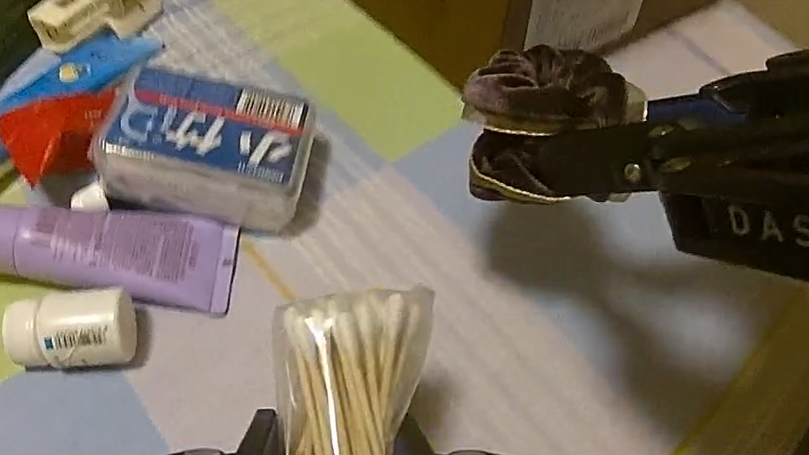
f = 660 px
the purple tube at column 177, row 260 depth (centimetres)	25.2
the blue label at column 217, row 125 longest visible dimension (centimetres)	7.6
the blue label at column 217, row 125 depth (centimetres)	25.5
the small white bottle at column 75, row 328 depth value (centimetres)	21.7
